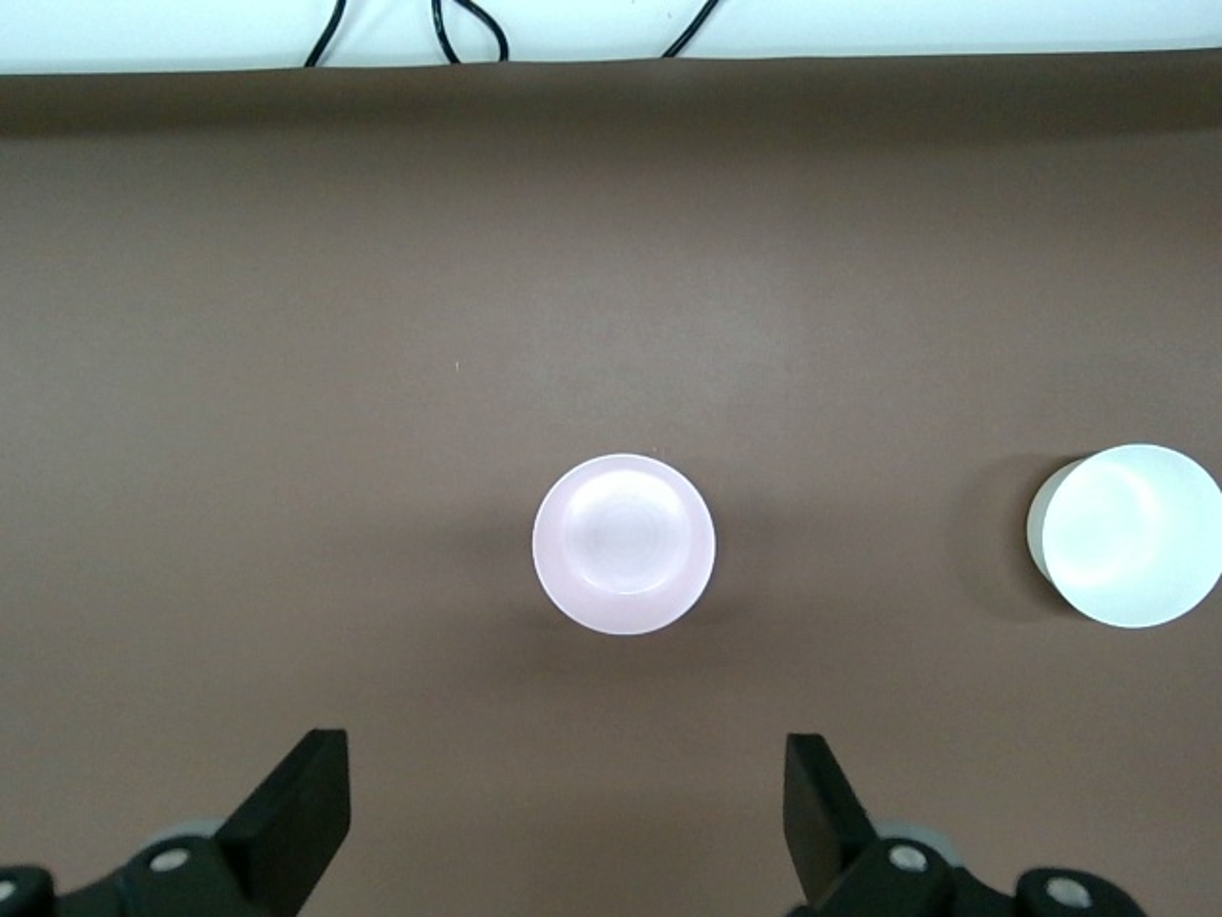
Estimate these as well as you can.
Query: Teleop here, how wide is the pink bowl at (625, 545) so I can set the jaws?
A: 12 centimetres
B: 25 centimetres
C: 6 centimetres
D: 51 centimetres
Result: A
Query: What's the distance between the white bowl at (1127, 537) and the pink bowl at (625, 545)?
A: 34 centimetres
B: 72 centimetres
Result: A
